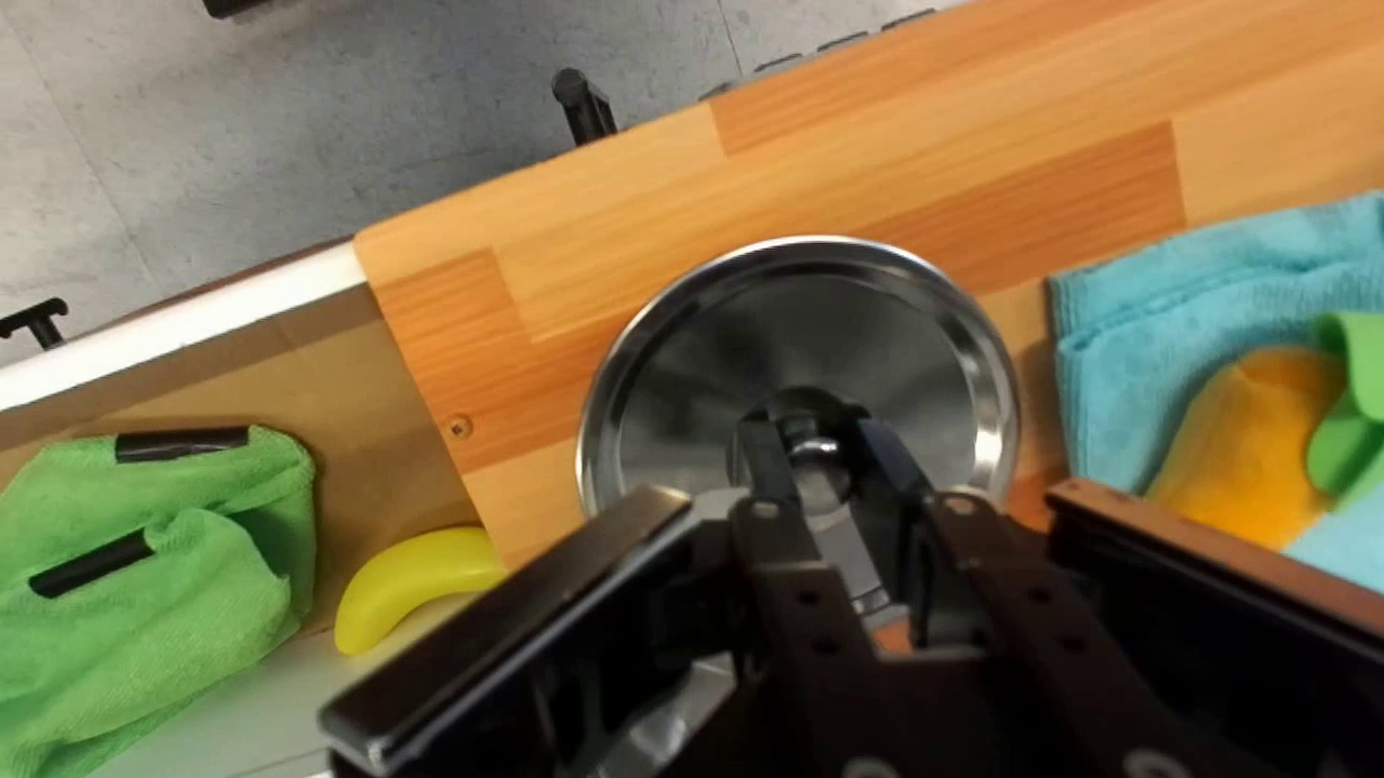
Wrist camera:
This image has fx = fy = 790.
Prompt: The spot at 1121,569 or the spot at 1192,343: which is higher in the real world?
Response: The spot at 1121,569.

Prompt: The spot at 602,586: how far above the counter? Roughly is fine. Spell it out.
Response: Thirteen centimetres.

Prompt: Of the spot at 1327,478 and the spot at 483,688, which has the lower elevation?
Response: The spot at 1327,478.

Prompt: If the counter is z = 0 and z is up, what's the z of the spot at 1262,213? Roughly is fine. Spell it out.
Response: Zero centimetres.

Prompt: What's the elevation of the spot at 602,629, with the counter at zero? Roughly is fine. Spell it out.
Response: Fourteen centimetres.

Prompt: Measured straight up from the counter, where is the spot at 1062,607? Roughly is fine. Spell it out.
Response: Fifteen centimetres.

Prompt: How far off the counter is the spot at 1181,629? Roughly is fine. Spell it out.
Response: Thirteen centimetres.

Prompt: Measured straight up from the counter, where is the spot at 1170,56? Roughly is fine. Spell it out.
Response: Zero centimetres.

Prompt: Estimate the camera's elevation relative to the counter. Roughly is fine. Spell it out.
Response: Twenty-three centimetres.

